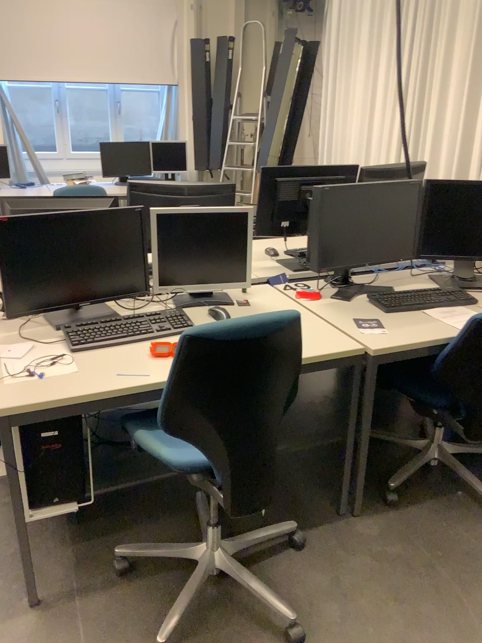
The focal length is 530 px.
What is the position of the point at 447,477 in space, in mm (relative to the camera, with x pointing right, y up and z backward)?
(902, -709, -2330)

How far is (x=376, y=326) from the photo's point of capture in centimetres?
206

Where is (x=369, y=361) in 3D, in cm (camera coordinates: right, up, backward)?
(46, -17, -191)

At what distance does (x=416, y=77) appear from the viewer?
11.2 feet

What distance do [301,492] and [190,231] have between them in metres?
1.18

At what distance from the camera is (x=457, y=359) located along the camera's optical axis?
6.49 feet

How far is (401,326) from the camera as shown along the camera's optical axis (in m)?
2.06

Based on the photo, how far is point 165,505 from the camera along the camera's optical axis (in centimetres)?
215

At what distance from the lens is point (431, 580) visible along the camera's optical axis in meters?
1.84

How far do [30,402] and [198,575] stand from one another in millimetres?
746

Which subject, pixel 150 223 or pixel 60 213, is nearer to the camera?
pixel 60 213

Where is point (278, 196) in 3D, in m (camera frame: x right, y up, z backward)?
(0.20, 0.62, -2.79)

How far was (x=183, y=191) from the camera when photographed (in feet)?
9.12

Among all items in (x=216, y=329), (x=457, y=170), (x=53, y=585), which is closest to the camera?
(x=216, y=329)

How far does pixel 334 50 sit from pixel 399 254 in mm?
2584

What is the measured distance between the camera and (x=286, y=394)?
1.49 metres

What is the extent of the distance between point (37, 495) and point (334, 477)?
1220 millimetres

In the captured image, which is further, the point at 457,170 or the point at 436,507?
the point at 457,170

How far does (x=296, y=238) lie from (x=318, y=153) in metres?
1.98

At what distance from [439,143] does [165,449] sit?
8.84 feet

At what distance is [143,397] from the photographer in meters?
1.65

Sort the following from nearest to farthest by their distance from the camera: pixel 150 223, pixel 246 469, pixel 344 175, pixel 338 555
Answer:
1. pixel 246 469
2. pixel 338 555
3. pixel 150 223
4. pixel 344 175
